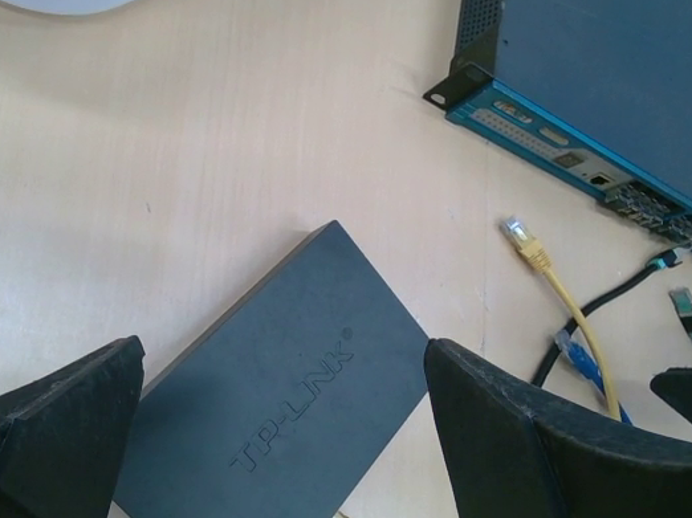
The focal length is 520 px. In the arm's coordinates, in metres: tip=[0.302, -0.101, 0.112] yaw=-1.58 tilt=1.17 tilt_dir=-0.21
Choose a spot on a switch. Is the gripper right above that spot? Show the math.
Switch: pixel (275, 457)
Spot straight below the gripper: (209, 369)
Gap right in the picture ≈ 0.031 m
Gap up in the picture ≈ -0.037 m
Picture right, in the arm's axes = (cos(yaw), sin(yaw)) = (cos(-1.58), sin(-1.58)) = (-0.009, -1.000)
Picture up, in the arm's axes = (-sin(yaw), cos(yaw)) = (1.000, -0.009)
Move = gap right * picture right + gap up * picture up = 0.031 * (-0.009, -1.000) + (-0.037) * (1.000, -0.009) = (-0.037, -0.031) m
Goal = tip + move = (0.302, -0.101) + (-0.037, -0.031) = (0.265, -0.132) m
Distance to move = sqrt((-0.037)^2 + (-0.031)^2) = 0.048 m
Lined up (within 0.02 m)? 0.048 >= 0.02, so no
